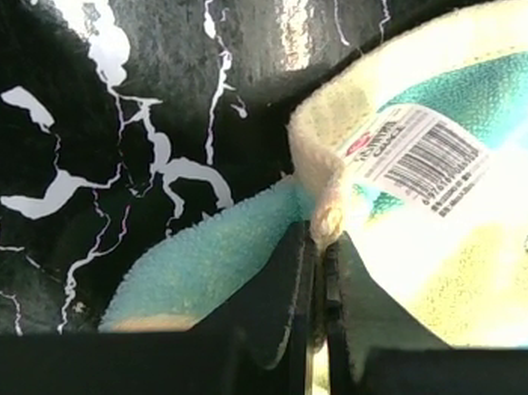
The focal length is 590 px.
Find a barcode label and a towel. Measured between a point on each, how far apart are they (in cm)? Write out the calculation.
Barcode label: at (412, 151), depth ≈ 18.2 cm
Towel: at (463, 148), depth ≈ 19.1 cm
Difference across the image ≈ 1.8 cm
Depth difference = 19.1 − 18.2 = 0.9 cm
Distance = √(difference across the image² + depth difference²) = √(1.8² + 0.9²) = 2.0 cm
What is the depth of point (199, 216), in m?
0.151
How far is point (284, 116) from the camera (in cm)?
15.5
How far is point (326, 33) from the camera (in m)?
0.153
